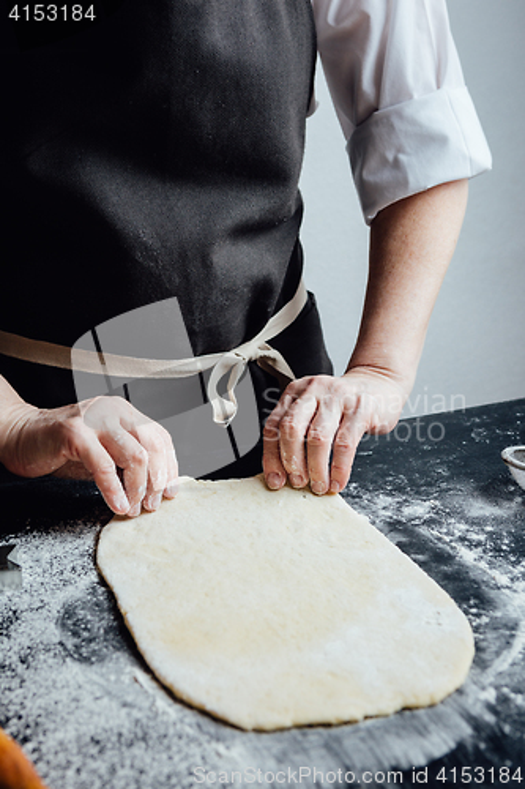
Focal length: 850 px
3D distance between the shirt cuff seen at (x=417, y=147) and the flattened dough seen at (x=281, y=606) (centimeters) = 49.1
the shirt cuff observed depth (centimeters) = 86.9
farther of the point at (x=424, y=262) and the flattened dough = point at (x=424, y=262)
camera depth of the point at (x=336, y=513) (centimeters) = 75.1
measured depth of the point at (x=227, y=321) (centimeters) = 84.5
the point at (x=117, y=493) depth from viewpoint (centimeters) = 72.8
